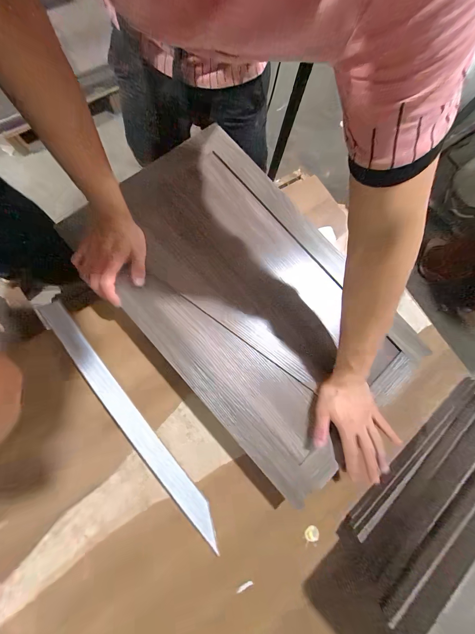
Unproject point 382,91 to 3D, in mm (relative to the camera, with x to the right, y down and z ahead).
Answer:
(104, -162, 176)

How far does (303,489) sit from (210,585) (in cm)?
29.6

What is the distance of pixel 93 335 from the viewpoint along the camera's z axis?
463 millimetres

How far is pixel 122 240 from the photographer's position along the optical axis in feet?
1.321

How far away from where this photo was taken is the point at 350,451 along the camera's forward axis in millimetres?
404

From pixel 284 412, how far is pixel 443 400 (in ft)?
1.142

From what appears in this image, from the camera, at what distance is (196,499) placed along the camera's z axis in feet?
1.403

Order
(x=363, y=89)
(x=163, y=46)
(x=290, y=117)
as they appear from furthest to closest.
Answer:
(x=290, y=117) → (x=163, y=46) → (x=363, y=89)

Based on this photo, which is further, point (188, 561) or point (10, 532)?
point (188, 561)

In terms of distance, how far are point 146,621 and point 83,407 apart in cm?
41.7

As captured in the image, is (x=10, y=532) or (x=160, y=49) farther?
(x=160, y=49)

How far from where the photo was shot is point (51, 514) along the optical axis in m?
0.410

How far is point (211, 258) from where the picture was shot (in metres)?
0.496

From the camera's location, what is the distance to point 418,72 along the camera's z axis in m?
0.162

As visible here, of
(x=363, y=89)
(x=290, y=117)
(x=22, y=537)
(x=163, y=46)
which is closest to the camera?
(x=363, y=89)

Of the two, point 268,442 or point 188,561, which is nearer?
point 268,442

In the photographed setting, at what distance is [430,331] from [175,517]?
0.714 m

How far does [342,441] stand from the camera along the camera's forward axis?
41.1cm

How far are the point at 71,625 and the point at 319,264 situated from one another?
79.3cm

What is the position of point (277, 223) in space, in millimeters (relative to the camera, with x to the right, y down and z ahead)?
(79, -187, 490)

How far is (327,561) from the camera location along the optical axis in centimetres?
43.8

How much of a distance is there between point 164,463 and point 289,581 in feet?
1.042

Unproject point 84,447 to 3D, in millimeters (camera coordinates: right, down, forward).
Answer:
(-276, 236, 442)
